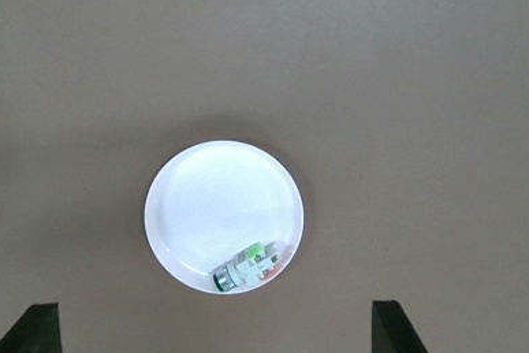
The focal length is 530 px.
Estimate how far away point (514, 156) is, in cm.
61.6
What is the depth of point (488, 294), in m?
0.64
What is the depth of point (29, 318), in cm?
14.3
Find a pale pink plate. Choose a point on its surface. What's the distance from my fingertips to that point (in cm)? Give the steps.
Where the fingertips would meet: at (215, 312), depth ≈ 16.4 cm
Pale pink plate: at (212, 207), depth ≈ 62.3 cm
Ahead = object depth − fingertip depth = 62.3 − 16.4 = 45.9 cm
Right of the fingertips ≈ -3.4 cm
Down from the fingertips ≈ 4.3 cm
Distance = √(ahead² + right² + down²) = √(45.9² + (-3.4)² + 4.3²) = 46.2 cm
